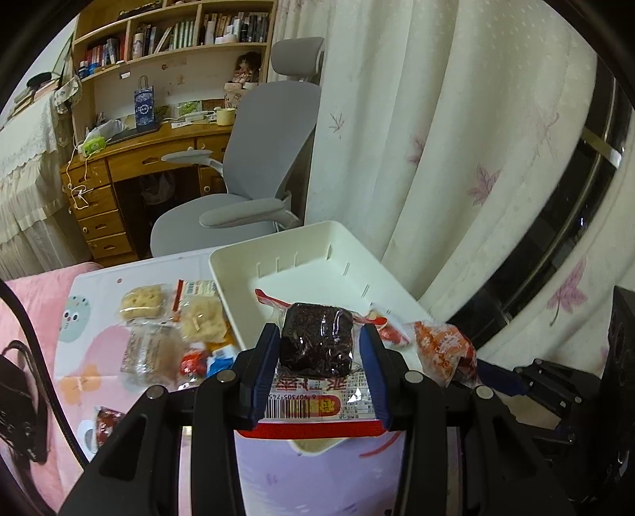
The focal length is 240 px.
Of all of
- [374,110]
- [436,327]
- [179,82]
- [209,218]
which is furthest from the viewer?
[179,82]

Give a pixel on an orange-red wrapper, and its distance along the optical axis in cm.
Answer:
(443, 349), 12.2 cm

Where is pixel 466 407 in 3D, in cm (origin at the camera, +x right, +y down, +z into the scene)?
(5.0, 4.6, 6.1)

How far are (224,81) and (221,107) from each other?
186mm

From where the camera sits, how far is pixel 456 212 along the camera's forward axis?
293 millimetres

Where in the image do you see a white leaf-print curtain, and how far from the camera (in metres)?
[437, 139], 0.248 metres

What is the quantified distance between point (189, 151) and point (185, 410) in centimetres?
106.8

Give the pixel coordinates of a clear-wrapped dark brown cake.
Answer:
(316,339)

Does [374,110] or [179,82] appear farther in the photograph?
[179,82]

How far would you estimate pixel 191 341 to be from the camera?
0.300 m

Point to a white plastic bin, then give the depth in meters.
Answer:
[278,248], 0.425 meters

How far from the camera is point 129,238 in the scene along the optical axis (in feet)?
3.731

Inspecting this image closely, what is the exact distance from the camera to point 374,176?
470 mm

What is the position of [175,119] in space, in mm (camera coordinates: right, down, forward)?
(-854, -909, 1096)

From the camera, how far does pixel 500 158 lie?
0.738 feet

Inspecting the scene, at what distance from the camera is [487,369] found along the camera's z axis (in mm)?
132

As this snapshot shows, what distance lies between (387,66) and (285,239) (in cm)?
38.5

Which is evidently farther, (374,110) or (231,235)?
(231,235)

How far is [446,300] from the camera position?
0.303m

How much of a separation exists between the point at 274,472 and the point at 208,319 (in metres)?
0.229

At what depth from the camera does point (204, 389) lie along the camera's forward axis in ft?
0.222

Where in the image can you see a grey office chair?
[254, 167]
